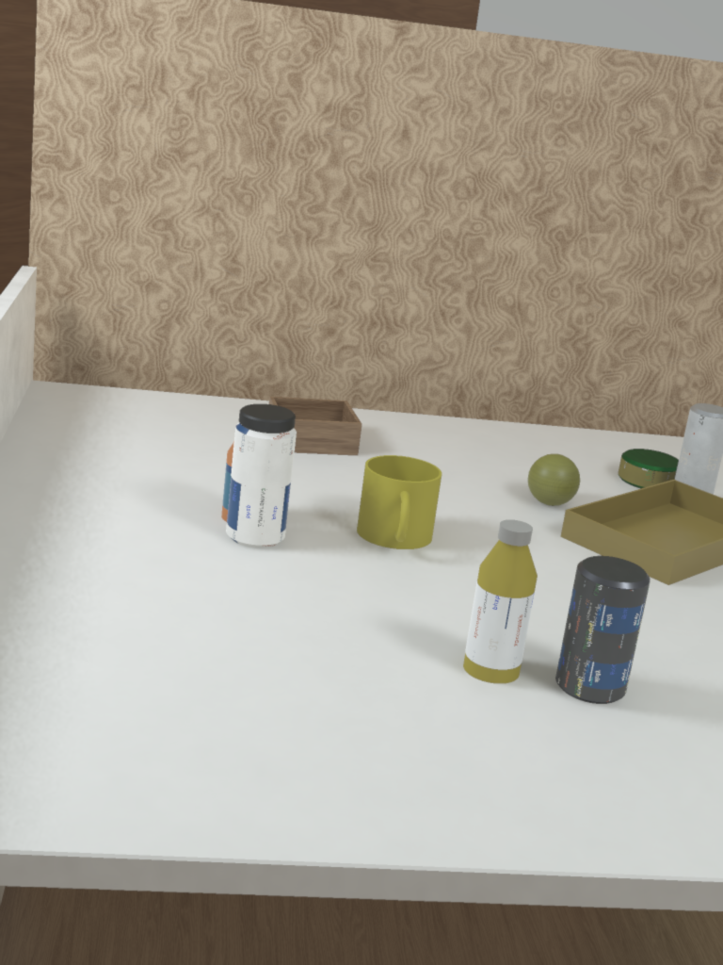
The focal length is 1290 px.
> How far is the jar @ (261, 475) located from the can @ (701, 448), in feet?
2
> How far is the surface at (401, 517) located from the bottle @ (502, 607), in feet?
1
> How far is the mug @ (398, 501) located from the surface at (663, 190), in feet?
3
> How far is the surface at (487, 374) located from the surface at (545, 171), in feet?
1
